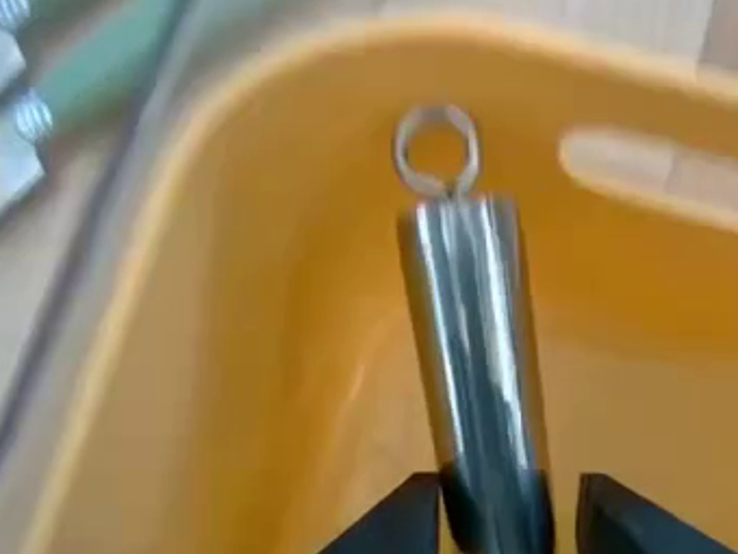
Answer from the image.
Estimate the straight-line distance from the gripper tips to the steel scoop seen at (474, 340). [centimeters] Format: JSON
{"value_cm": 2.8}
